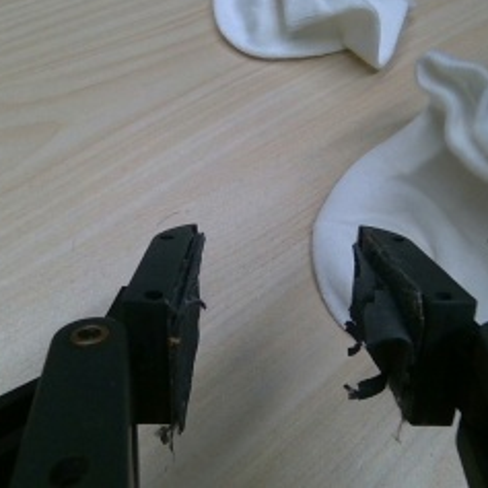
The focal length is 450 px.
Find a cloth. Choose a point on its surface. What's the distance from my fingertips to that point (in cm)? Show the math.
Where the fingertips would meet: at (279, 270), depth ≈ 11.4 cm
Cloth: at (274, 25), depth ≈ 20.4 cm
Forward = object depth - fingertip depth = 20.4 - 11.4 = 9.0 cm
Right of the fingertips ≈ 0.6 cm
Down from the fingertips ≈ -10.6 cm
Total distance = √(forward² + right² + down²) = √(9.0² + 0.6² + (-10.6)²) = 13.9 cm
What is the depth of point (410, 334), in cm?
6.5
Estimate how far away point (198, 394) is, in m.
0.123
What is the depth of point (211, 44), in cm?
20.7
